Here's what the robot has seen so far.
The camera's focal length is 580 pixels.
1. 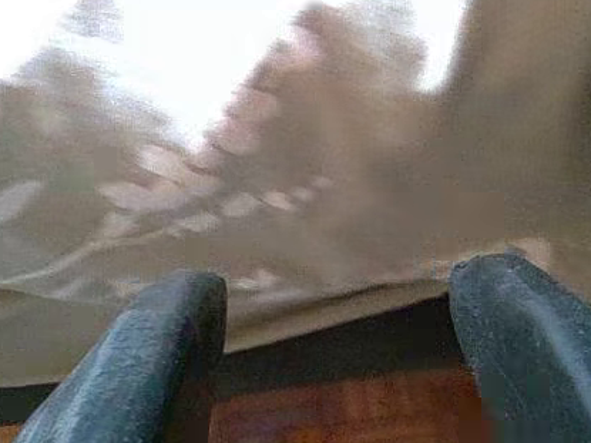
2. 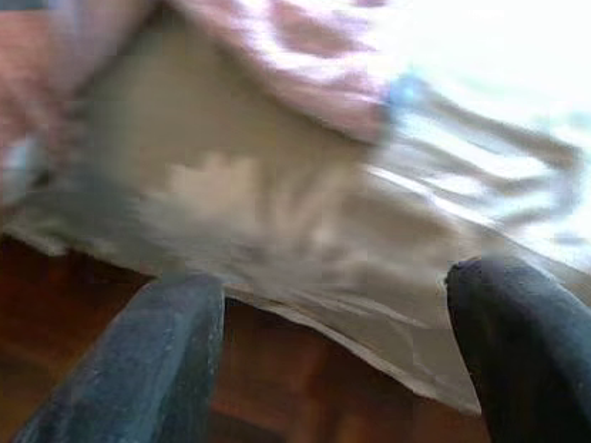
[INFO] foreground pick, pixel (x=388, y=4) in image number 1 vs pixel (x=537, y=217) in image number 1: pixel (x=388, y=4) in image number 1
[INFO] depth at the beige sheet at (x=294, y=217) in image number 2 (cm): 32
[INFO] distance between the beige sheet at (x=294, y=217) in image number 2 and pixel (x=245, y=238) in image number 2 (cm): 3
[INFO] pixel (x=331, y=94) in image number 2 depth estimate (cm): 28
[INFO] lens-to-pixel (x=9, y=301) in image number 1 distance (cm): 25
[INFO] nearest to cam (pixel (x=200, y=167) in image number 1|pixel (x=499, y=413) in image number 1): pixel (x=499, y=413) in image number 1
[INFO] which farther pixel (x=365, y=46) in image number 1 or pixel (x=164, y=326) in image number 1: pixel (x=365, y=46) in image number 1
